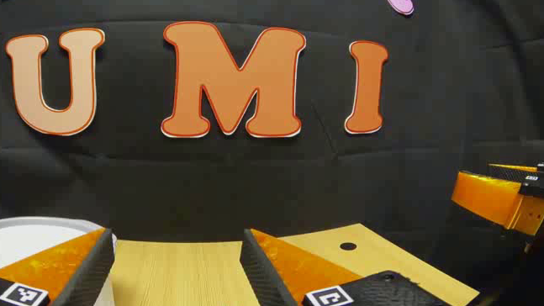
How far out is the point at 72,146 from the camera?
1.649 feet

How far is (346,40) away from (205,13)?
38.1 centimetres

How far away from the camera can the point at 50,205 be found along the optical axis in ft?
1.712

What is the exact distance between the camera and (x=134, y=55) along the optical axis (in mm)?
505

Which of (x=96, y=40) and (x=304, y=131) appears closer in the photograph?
(x=96, y=40)

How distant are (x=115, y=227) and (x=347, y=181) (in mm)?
641

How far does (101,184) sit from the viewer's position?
0.557 metres

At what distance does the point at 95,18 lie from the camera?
44.4 centimetres

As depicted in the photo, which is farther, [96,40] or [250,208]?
[250,208]

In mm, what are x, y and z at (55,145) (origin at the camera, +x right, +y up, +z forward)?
(-506, 0, 487)

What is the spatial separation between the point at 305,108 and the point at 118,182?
0.514 m

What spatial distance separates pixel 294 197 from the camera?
746mm

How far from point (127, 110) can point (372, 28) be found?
711mm

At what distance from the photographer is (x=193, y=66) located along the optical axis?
0.552m

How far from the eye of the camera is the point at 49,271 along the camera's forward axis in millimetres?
81

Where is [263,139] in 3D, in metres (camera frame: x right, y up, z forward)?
(-0.021, 0.036, 0.664)

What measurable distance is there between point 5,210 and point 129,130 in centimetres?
49.5

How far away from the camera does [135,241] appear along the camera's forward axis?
0.639 m

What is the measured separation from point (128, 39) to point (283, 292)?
2.036ft

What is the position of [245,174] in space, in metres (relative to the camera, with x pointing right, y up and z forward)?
(-0.064, -0.062, 0.683)

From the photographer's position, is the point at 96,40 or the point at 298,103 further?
the point at 298,103
